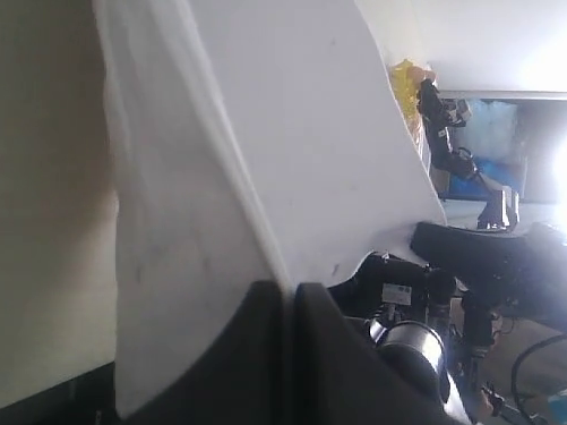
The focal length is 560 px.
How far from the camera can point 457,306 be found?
113.3cm

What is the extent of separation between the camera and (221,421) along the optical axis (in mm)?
64

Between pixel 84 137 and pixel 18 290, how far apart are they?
82 millimetres

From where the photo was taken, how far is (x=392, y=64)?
1.250m

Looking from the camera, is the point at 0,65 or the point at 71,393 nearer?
the point at 0,65

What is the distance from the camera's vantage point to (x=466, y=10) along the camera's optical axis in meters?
1.527

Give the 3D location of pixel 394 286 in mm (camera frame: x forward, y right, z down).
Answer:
(1125, 224, 149)

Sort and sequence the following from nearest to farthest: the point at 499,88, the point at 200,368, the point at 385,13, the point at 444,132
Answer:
1. the point at 200,368
2. the point at 385,13
3. the point at 444,132
4. the point at 499,88

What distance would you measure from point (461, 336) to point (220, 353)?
1.120 metres

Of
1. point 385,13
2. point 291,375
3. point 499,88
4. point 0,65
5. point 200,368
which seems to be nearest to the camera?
point 200,368

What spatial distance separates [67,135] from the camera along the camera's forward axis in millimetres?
280

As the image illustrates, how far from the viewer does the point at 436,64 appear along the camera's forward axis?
201.3cm

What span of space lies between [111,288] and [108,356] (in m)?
0.040

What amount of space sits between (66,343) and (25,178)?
92mm

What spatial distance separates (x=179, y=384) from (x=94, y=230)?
245 millimetres

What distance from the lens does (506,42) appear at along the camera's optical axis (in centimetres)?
172.1

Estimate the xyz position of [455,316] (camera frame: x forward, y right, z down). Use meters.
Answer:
(1.137, 0.351, 0.212)

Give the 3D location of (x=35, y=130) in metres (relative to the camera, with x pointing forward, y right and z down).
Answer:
(0.260, -0.113, -0.037)

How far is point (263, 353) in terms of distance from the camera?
8.4cm

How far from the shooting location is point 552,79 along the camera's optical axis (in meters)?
2.009

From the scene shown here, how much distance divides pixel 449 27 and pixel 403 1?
36.9cm

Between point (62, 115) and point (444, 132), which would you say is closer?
point (62, 115)

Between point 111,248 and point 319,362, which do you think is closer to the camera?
point 319,362
